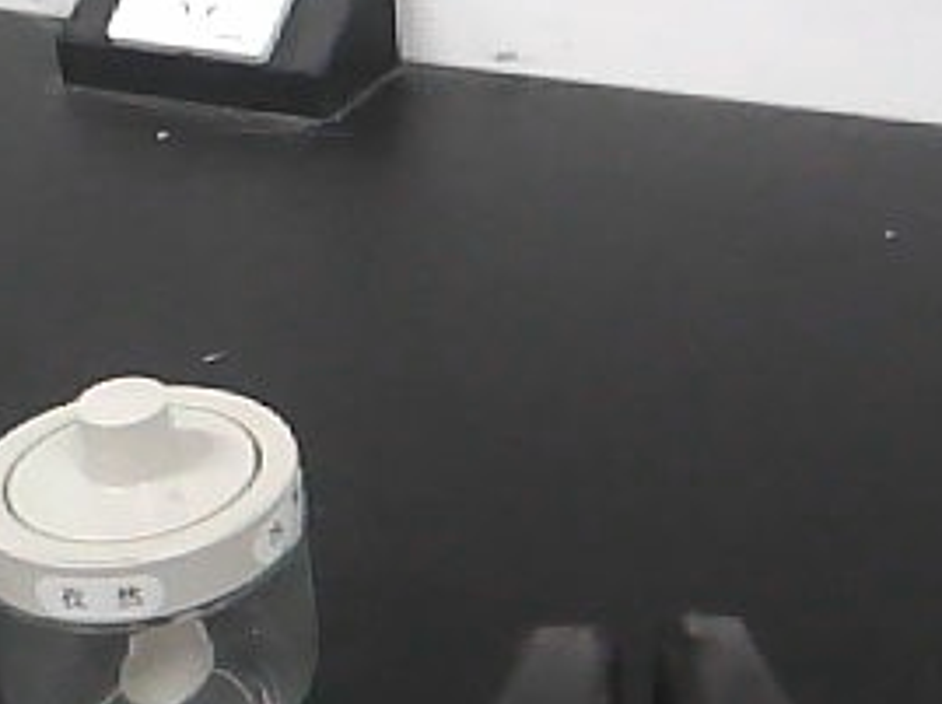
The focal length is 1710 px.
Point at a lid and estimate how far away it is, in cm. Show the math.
Location: (138, 499)
Edges: (134, 380), (134, 621)
Size in pixels = 621 - 380 = 241 px
True size ~ 6.1 cm
Depth = focal length * true size / size in pixels = 1710 * 6.1 / 241 = 43.3 cm
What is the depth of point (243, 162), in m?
0.788
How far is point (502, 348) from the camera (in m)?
0.645
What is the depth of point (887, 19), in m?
0.818
